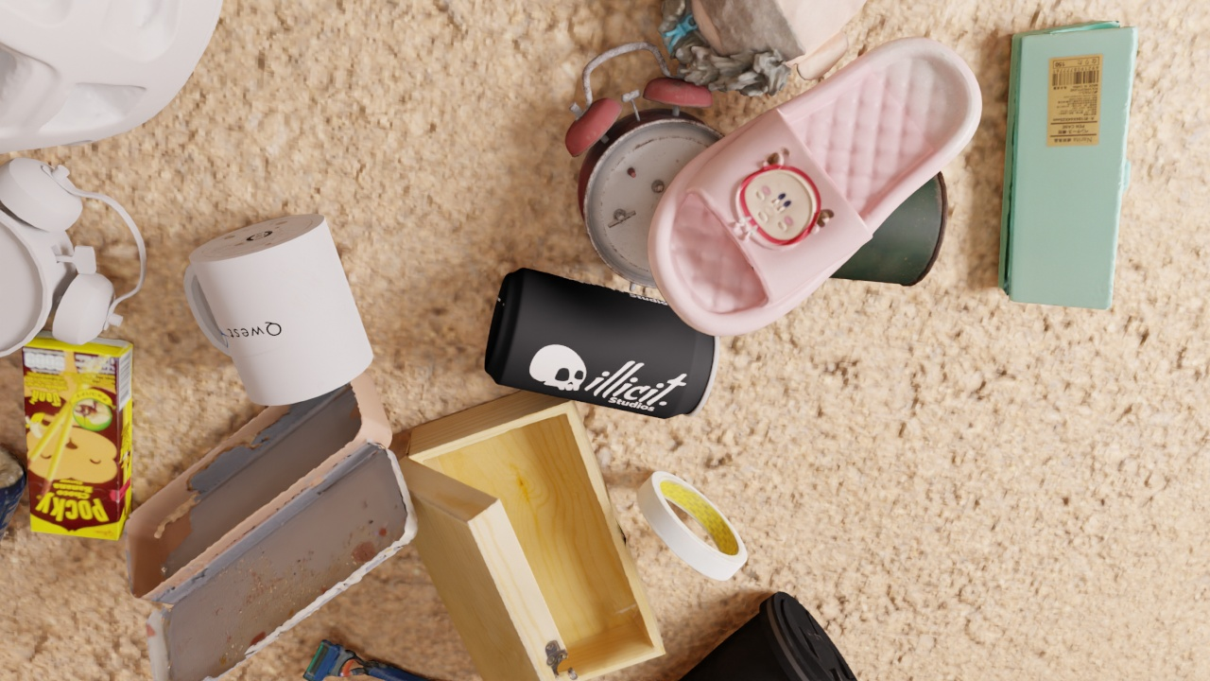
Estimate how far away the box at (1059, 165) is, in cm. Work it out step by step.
Opposite edges: (1075, 25), (1057, 305)
Real size: about 18.8 cm
Size in pixels = sqrt((1075 - 1057)^2 + (305 - 25)^2) = 281 px
Focal length: about 870 px
Distance = focal length * real size / size in pixels = 870 * 18.8 / 281 = 58.2 cm
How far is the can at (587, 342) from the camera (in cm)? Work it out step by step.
Opposite edges: (489, 324), (714, 374)
Real size: about 15.7 cm
Size in pixels = sqrt((714 - 489)^2 + (374 - 324)^2) = 230 px
Distance = focal length * real size / size in pixels = 870 * 15.7 / 230 = 59.4 cm
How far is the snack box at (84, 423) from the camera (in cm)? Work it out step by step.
Opposite edges: (99, 337), (97, 538)
Real size: about 14.0 cm
Size in pixels = sqrt((99 - 97)^2 + (538 - 337)^2) = 201 px
Distance = focal length * real size / size in pixels = 870 * 14.0 / 201 = 60.6 cm
